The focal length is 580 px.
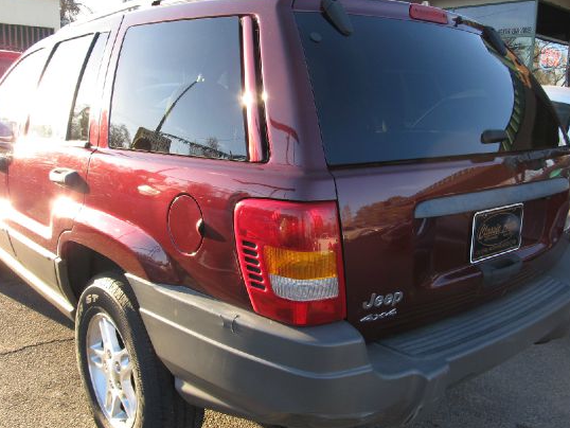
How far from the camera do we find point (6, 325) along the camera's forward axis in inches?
153

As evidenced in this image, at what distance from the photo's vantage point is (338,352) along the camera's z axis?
1813mm

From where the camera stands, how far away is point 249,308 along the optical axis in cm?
192

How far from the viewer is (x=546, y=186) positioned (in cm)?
257

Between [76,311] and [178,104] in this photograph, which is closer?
[178,104]

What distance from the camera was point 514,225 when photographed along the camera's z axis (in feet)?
7.96

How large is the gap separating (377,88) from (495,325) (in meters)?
1.03

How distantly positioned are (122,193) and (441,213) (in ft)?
4.13

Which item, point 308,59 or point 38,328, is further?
point 38,328

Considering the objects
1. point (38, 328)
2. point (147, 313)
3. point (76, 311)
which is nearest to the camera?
point (147, 313)

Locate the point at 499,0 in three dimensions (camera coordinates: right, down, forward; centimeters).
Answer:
(407, -405, 1113)

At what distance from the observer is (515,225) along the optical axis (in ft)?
7.98

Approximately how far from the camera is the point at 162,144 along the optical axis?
2.31 m

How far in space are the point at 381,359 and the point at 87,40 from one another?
2.18 meters

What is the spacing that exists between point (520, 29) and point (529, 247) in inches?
383

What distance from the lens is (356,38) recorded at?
2210mm

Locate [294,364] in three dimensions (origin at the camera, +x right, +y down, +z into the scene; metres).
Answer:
(0.03, 0.47, 1.82)

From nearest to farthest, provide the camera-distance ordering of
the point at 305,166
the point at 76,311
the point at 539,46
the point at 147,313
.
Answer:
1. the point at 305,166
2. the point at 147,313
3. the point at 76,311
4. the point at 539,46

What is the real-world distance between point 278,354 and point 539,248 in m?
1.44

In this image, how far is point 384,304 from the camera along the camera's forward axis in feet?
6.58

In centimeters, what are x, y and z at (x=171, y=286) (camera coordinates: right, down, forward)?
(-42, 27, 213)

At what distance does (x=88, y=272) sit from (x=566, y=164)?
7.80 ft

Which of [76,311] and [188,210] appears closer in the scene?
[188,210]
